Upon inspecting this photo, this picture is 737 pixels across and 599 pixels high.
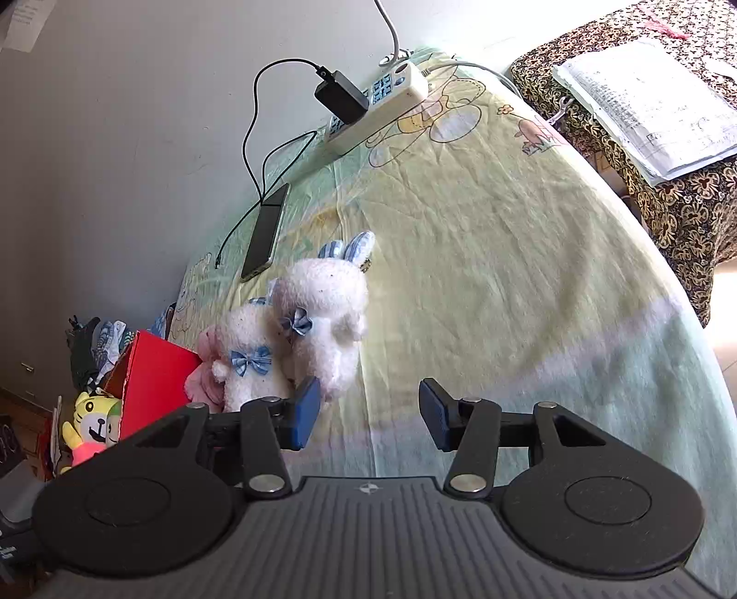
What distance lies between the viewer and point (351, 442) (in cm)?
24.7

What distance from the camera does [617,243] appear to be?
17.4 cm

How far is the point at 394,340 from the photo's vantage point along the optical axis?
0.265 m

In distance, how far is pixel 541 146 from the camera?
0.243m

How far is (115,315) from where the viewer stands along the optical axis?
37.08 inches

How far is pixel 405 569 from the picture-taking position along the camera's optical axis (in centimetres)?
3.7

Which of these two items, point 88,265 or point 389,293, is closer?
point 389,293

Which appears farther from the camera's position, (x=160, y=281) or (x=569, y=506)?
(x=160, y=281)

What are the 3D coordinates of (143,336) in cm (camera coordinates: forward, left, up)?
(34.5, 27.1, -4.4)

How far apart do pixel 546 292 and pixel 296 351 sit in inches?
7.34

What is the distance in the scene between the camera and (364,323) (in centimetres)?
24.5

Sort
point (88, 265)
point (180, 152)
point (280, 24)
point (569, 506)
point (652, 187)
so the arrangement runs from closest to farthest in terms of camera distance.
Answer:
point (569, 506)
point (652, 187)
point (280, 24)
point (180, 152)
point (88, 265)

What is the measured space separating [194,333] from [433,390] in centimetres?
56.6

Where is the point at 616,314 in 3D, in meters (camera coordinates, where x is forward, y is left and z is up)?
(0.160, -0.141, -0.008)

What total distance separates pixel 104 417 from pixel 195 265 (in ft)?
1.424

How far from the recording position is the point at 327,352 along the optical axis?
240 millimetres

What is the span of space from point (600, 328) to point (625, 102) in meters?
0.371

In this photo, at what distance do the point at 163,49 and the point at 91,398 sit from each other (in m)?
0.622

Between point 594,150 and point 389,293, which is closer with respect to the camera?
point 389,293

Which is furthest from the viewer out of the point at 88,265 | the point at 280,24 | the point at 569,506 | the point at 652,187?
the point at 88,265

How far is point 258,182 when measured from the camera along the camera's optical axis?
0.683 meters

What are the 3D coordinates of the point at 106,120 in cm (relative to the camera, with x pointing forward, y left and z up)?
(47.8, 54.3, 36.9)

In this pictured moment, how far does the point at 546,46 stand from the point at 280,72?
0.514 metres
